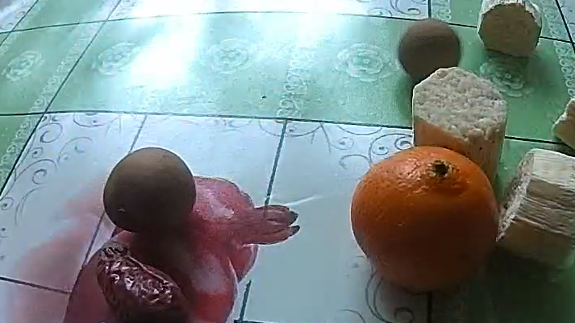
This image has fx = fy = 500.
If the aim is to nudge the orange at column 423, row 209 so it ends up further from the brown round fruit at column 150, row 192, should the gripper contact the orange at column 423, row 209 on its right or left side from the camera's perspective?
Left
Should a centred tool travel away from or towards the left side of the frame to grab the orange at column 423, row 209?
Away from
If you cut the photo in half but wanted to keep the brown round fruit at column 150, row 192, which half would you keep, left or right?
Left
